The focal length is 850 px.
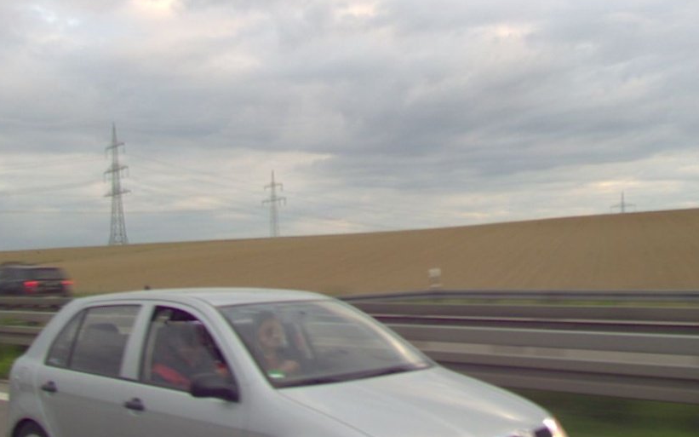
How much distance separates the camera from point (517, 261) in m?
77.4

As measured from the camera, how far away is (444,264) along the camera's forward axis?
7980cm

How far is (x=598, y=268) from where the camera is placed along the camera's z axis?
65656mm

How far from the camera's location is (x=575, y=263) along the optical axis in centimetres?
7146

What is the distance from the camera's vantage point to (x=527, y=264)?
74.3 meters

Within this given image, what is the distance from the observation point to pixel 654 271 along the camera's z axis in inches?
2405

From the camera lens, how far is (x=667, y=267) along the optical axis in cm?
6245

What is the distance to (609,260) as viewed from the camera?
71703mm

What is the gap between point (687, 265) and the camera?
208 ft
